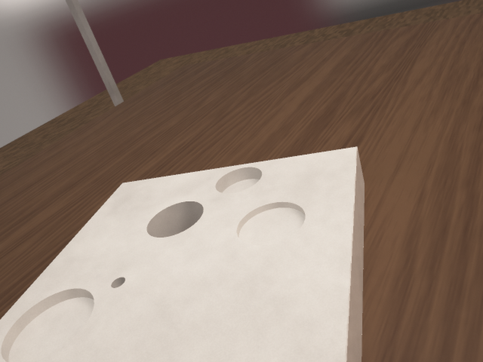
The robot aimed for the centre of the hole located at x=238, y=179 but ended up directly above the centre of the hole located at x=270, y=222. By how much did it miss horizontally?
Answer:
~0.069 m
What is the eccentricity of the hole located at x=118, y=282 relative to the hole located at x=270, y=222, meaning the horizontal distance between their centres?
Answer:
~0.097 m
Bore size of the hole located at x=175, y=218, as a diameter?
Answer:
~0.042 m
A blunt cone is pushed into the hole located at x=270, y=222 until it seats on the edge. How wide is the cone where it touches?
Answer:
~0.043 m
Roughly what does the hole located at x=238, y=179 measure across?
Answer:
~0.037 m
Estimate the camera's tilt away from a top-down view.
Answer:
~63°
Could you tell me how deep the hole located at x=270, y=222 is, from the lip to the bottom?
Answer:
~0.004 m
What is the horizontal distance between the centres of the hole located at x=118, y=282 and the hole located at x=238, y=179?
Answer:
~0.115 m
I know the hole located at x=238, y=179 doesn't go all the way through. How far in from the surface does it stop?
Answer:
~0.011 m
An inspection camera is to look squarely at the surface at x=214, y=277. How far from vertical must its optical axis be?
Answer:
~0°
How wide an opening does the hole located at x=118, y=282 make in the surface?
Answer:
~0.009 m
